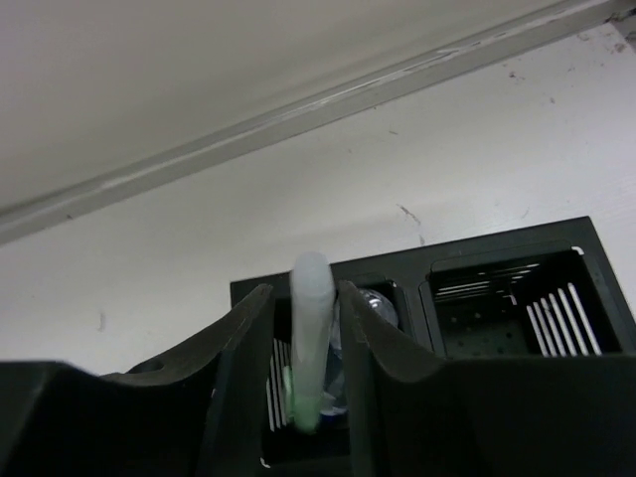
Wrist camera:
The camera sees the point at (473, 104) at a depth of 373 mm.
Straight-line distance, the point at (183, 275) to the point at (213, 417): 318 mm.
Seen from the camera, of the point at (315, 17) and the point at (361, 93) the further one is the point at (361, 93).
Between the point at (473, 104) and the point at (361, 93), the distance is 110 mm.
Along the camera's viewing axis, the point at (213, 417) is 61 mm out.
